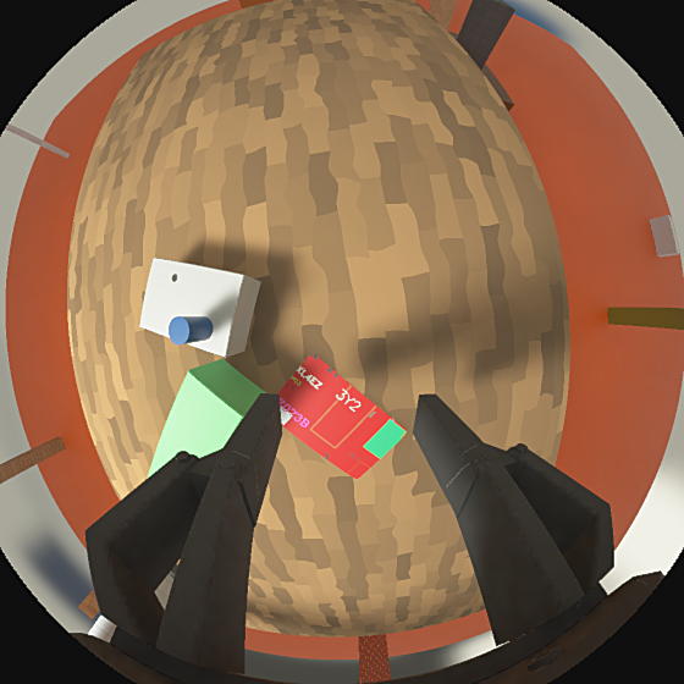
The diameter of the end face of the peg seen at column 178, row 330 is 1.4 centimetres.
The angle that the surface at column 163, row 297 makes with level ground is 0°.
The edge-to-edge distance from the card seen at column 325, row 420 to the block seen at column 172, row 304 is 3.5 centimetres.
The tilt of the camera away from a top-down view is 5°.
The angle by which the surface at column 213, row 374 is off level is 90°.
